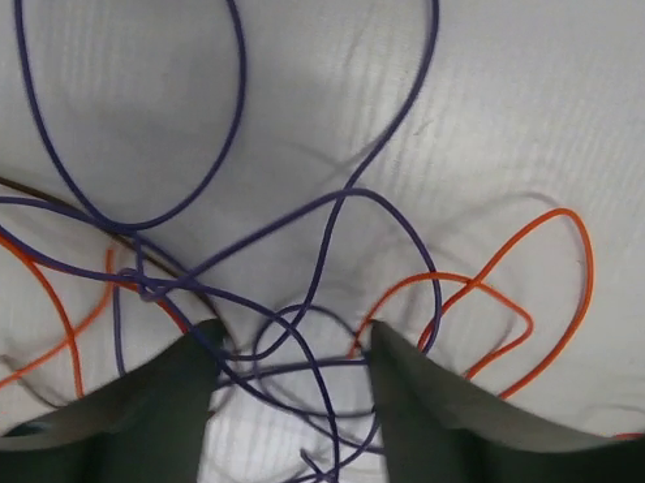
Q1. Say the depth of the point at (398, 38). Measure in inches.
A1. about 5.3 inches

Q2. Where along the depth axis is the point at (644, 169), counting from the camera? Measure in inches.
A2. about 6.2 inches

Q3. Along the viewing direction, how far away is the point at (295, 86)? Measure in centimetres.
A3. about 13.6 centimetres

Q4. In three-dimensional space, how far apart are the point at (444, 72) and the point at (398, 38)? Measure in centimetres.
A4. about 1.6 centimetres

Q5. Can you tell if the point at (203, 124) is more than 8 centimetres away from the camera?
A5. yep

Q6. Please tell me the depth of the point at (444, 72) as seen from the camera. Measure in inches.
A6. about 5.5 inches

